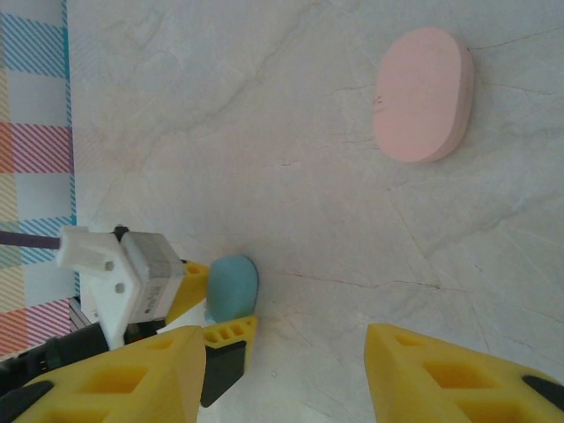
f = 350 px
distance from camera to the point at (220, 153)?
Depth: 30.2 cm.

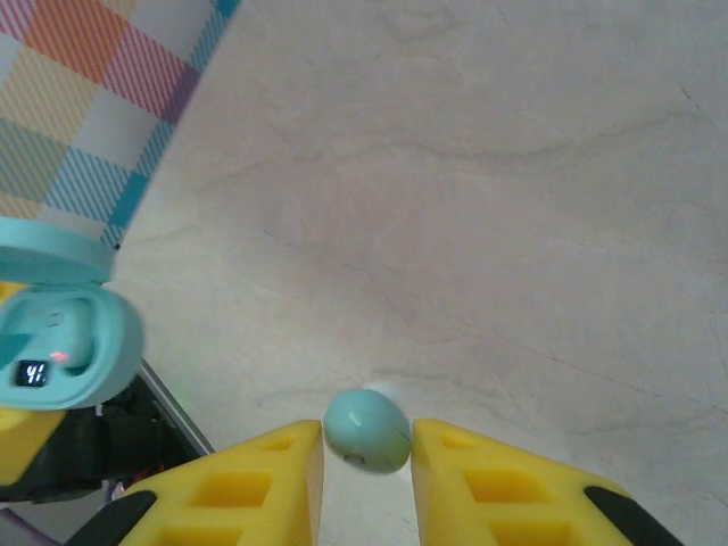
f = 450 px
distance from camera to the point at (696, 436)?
Depth: 25.4 cm.

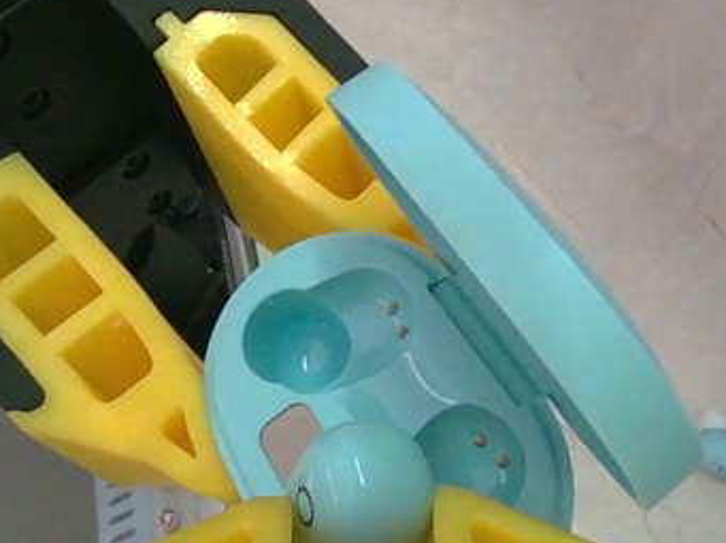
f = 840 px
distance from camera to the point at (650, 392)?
Depth: 7.7 cm.

